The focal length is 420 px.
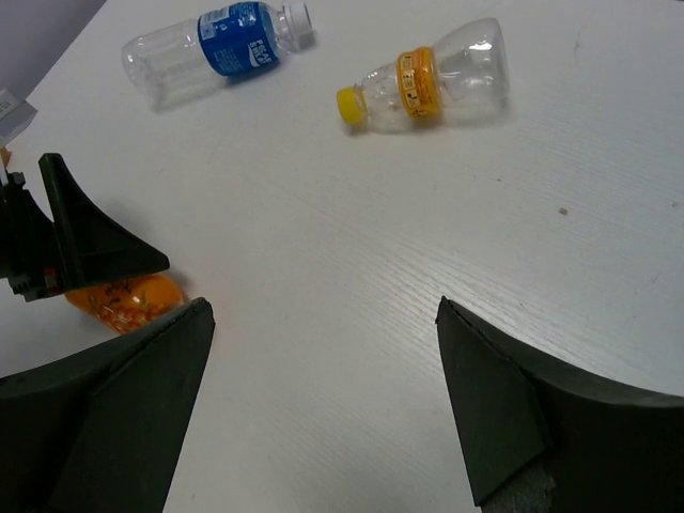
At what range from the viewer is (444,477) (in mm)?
285

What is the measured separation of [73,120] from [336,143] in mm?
388

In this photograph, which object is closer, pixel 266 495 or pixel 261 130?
pixel 266 495

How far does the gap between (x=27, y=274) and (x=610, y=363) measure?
0.416m

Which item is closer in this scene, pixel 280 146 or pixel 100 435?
pixel 100 435

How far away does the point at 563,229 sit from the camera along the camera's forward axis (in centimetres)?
31.6

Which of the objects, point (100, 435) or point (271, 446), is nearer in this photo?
point (100, 435)

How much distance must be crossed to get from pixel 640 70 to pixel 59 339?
596mm

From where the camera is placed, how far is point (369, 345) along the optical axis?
1.088 feet

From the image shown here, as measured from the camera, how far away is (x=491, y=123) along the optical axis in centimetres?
36.5

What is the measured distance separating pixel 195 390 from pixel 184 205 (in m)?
0.345

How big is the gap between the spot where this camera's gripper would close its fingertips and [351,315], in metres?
0.197

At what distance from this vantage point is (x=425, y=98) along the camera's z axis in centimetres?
34.9

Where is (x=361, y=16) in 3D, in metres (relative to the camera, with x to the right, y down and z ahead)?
(0.021, -0.270, 0.454)

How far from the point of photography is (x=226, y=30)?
1.399ft

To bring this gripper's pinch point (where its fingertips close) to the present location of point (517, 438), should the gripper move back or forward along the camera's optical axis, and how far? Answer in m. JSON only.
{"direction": "back", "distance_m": 0.067}

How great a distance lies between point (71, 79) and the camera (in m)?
0.586

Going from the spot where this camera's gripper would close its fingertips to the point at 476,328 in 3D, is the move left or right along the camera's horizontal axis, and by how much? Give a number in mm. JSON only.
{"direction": "right", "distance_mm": 42}

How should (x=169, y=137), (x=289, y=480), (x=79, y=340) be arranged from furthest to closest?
(x=169, y=137), (x=79, y=340), (x=289, y=480)

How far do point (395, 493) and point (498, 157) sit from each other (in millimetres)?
274

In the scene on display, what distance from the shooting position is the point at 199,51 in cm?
45.6

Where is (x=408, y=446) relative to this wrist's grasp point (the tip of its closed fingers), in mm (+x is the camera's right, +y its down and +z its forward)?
(54, 115, 149)

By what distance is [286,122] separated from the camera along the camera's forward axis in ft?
1.429

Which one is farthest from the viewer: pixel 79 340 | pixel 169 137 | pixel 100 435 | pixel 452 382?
pixel 169 137

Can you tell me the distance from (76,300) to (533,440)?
397mm

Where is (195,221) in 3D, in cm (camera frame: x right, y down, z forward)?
(-15.1, -4.2, 42.9)

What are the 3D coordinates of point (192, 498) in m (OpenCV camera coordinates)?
(-0.120, 0.189, 0.332)
